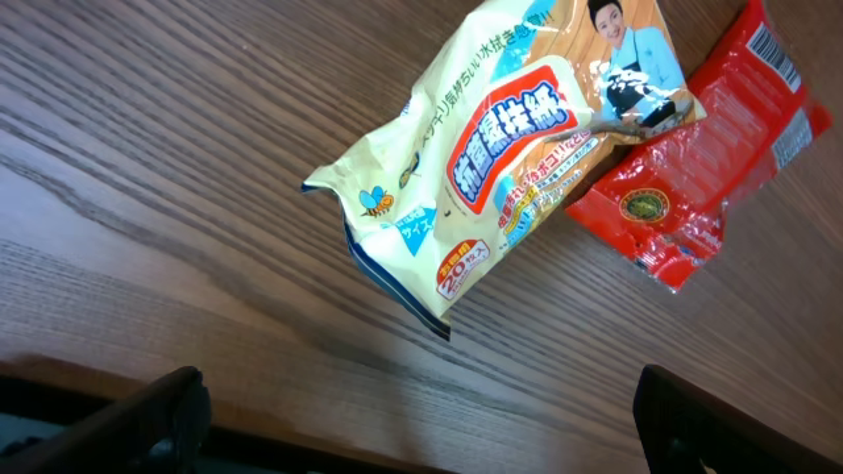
Question: Would you be wrong to say the yellow snack bag near 551,83 is in neither the centre nor the right of the picture?
a. no b. yes
Answer: b.

Question: Which side border of the image, right or left, has less space between it and the white barcode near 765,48?
a. right b. left
Answer: a.

